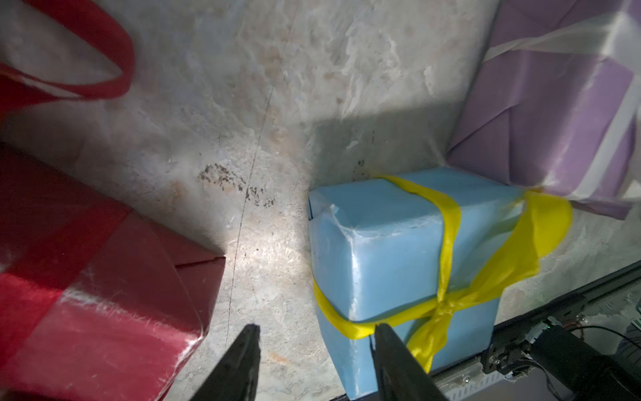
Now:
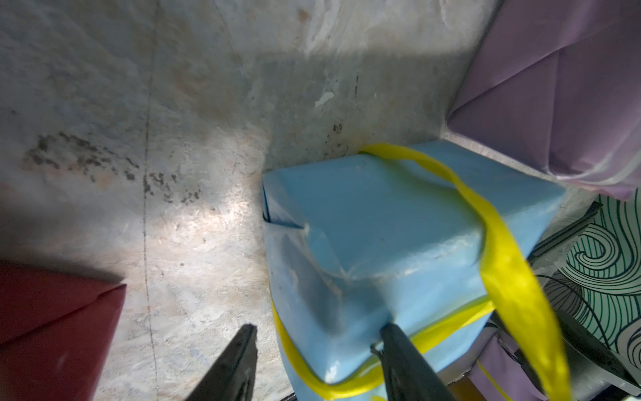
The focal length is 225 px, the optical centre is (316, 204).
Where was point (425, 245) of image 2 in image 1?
[408, 220]
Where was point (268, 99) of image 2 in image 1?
[318, 145]
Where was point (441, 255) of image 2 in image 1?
[420, 227]
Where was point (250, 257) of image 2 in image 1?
[299, 251]
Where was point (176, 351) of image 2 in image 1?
[242, 321]
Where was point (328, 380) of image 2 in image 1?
[351, 317]
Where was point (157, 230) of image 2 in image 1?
[247, 223]
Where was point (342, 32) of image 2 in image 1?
[362, 107]
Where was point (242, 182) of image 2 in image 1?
[299, 196]
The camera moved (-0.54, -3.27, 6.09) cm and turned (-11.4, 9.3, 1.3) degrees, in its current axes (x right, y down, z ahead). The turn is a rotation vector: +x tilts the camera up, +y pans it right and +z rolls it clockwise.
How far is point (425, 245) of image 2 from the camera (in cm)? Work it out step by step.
Same point in image 1: (408, 220)
Lens distortion: small
Without the rotation = (408, 220) rotated by (11.4, -9.3, -1.3) degrees = (368, 174)
Disparity in y = 174 − 245 = -71 px
Pixels from centre = 174 − 204 = -30 px
Depth = (focal length × move down − pixels from centre × move ahead) ÷ disparity = (225 × (-3.27) − (-30) × 6.09) ÷ (-71) = (-735.75 − (-182.7)) ÷ (-71) = -553.05 ÷ (-71) = 7.8 cm
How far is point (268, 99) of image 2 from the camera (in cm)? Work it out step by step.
Same point in image 1: (318, 145)
Lens distortion: small
Without the rotation = (318, 145) rotated by (11.4, -9.3, -1.3) degrees = (278, 93)
Disparity in x = 278 − 268 = 10 px
Pixels from centre = 278 − 316 = -38 px
Depth = (focal length × move right − pixels from centre × move ahead) ÷ disparity = (225 × (-0.54) − (-38) × 6.09) ÷ 10 = (-121.5 − (-231.42)) ÷ 10 = 109.92 ÷ 10 = 11.0 cm
